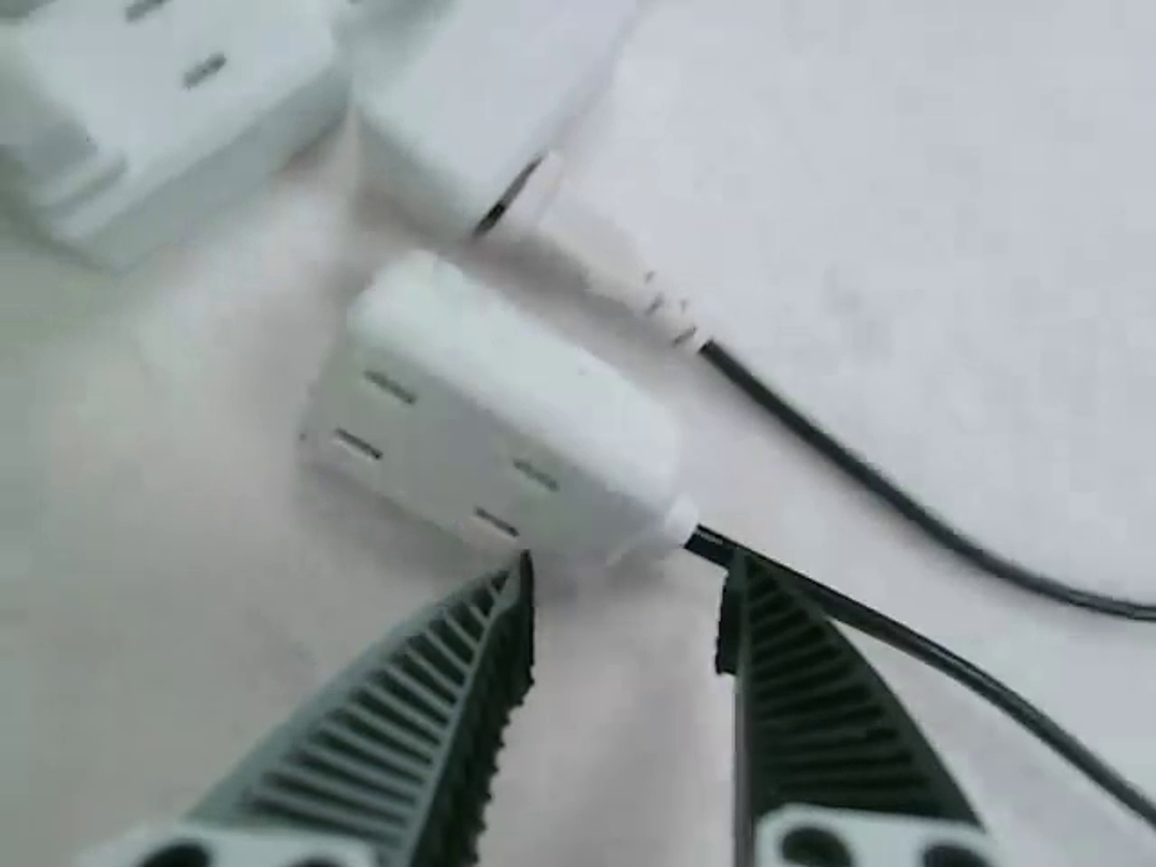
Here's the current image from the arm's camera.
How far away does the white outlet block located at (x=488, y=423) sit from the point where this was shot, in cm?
About 10.5 cm
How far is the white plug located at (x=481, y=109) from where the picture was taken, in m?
About 0.103 m
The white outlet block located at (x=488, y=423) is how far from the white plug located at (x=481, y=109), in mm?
About 40 mm
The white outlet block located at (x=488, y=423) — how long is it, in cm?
About 5.5 cm
